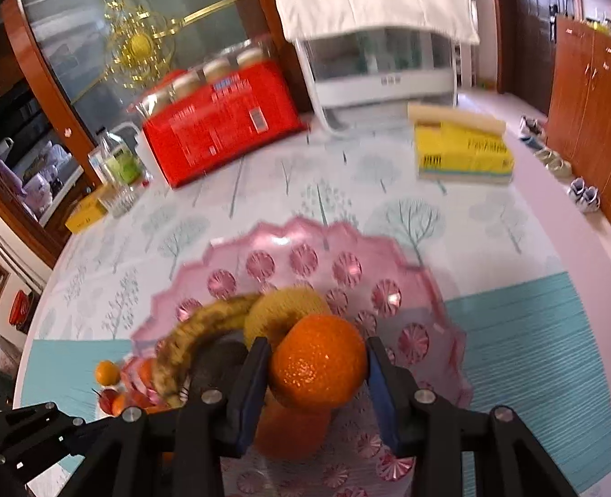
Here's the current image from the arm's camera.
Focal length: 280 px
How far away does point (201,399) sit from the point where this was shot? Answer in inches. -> Roughly 3 in.
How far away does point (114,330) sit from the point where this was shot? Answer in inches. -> Roughly 13 in.
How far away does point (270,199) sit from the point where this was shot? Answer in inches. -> Roughly 16 in.
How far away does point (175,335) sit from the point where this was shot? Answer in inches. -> Roughly 8 in.
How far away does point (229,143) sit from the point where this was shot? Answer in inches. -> Roughly 19 in.
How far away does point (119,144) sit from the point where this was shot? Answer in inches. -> Roughly 22 in.
